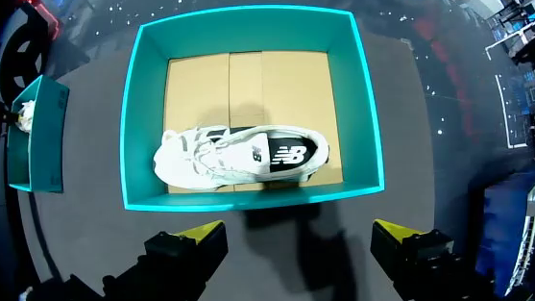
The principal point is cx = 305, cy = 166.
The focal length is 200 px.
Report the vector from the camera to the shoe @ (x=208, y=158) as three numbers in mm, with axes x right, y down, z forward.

-129, 9, 271

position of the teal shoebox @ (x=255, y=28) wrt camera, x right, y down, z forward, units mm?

-78, -218, 308

